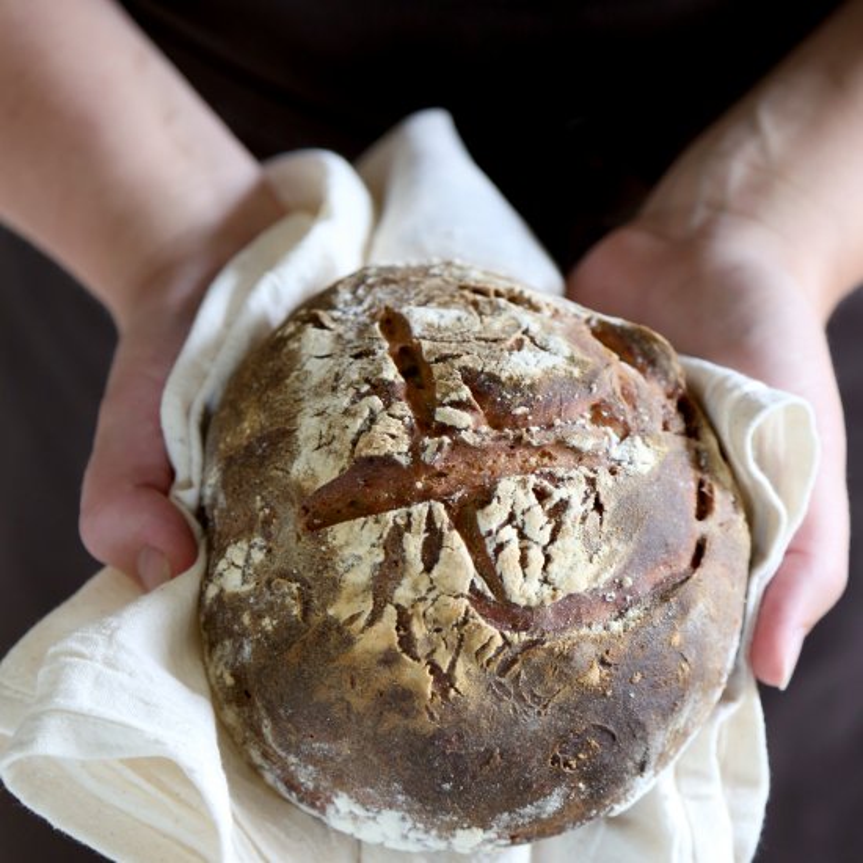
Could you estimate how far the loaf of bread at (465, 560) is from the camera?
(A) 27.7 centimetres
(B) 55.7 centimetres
(B) 55.7 centimetres
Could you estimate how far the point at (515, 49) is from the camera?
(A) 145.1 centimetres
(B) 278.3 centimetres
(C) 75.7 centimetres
(C) 75.7 centimetres
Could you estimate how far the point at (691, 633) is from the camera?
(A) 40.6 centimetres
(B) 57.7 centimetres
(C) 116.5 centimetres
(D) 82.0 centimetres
(B) 57.7 centimetres
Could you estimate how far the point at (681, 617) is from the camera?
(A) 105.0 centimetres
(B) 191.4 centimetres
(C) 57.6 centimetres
(C) 57.6 centimetres
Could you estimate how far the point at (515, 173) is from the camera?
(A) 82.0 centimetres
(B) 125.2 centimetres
(A) 82.0 centimetres
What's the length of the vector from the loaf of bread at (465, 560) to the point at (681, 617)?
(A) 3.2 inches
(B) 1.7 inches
(A) 3.2 inches
